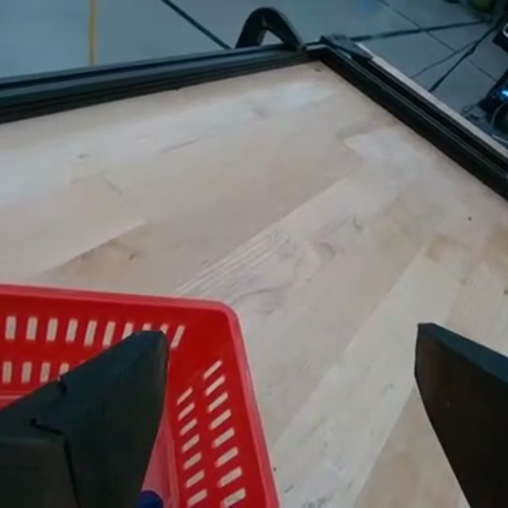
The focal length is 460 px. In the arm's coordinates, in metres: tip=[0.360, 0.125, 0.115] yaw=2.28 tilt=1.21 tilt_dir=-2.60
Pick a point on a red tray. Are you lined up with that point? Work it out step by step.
Red tray: at (4, 359)
Going straight down, the gripper lands at: (155, 504)
Offset right in the image ≈ -0.071 m
Offset up in the image ≈ 0.034 m
Image right, in the arm's axes = (cos(yaw), sin(yaw)) = (cos(2.28), sin(2.28)) = (-0.651, 0.759)
Image up, in the arm's axes = (-sin(yaw), cos(yaw)) = (-0.759, -0.651)
Move = offset right · image right + offset up · image up = -0.071 · (-0.651, 0.759) + 0.034 · (-0.759, -0.651) = (0.020, -0.076) m
Target = tip + move = (0.360, 0.125) + (0.020, -0.076) = (0.380, 0.049) m
Distance to move = √(0.020² + (-0.076)²) = 0.079 m
Lined up (within 0.02 m)? 0.079 ≥ 0.02, so no
